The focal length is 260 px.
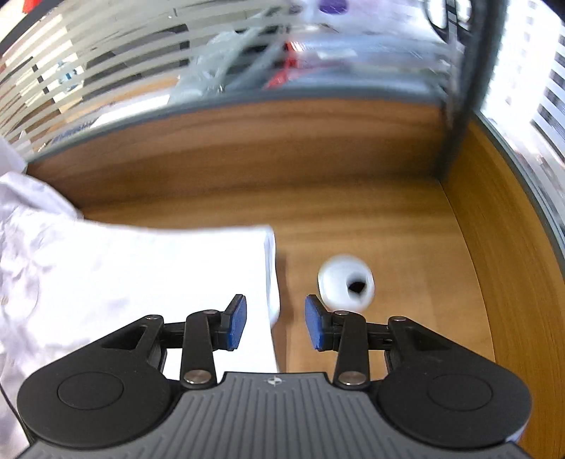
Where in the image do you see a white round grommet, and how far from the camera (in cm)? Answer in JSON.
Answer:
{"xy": [345, 284], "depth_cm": 25.5}

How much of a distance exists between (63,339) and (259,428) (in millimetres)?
332

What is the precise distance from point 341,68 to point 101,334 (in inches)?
14.95

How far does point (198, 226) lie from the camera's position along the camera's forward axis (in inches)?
12.50

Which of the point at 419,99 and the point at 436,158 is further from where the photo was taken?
the point at 436,158

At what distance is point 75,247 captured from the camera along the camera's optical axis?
0.28 metres

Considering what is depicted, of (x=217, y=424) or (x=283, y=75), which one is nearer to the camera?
(x=217, y=424)

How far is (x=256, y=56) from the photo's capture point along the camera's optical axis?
0.696 feet

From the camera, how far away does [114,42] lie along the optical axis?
0.591 feet

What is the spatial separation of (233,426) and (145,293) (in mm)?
259

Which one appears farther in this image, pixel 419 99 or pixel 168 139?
pixel 168 139

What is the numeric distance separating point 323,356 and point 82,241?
316 millimetres

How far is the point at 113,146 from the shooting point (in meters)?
0.27

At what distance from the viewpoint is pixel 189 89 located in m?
0.24

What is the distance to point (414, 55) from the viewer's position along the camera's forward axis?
19.0cm

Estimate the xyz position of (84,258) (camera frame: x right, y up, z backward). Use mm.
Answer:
(-234, -24, -271)

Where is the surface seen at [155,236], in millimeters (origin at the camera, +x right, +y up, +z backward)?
(-135, 4, -289)

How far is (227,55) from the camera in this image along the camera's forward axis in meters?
0.21

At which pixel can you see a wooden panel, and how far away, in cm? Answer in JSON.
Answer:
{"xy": [264, 148], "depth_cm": 29.2}
